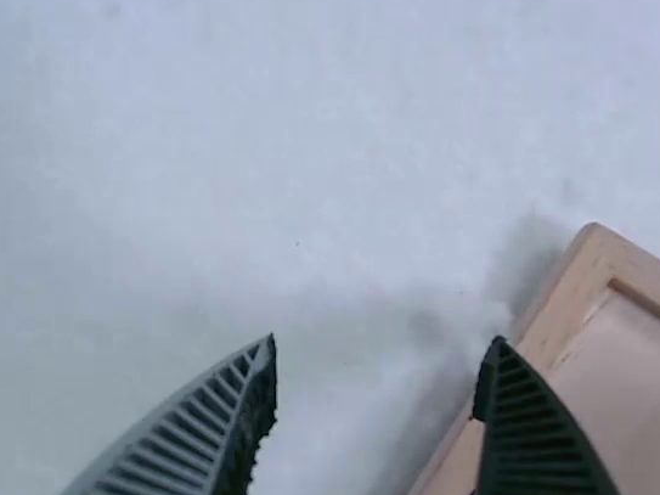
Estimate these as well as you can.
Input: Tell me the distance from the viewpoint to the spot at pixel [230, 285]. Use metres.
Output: about 0.152 meters
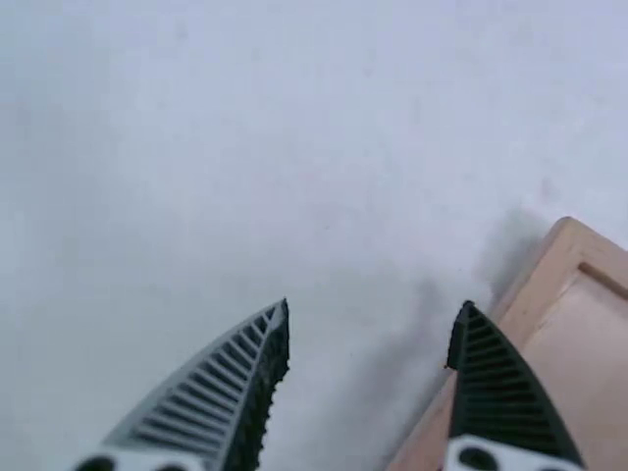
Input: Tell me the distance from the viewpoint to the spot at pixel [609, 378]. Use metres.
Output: about 0.145 meters
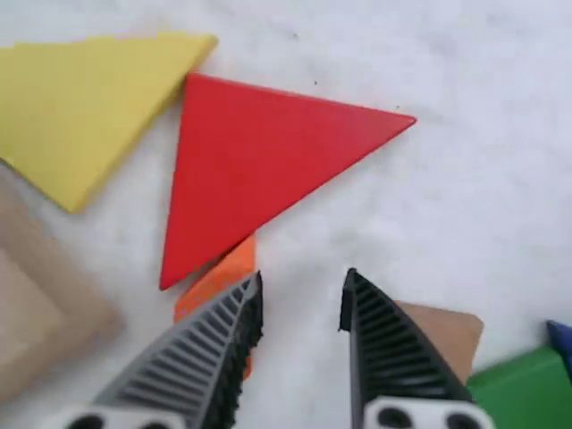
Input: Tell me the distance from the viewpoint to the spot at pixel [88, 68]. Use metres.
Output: about 0.122 meters
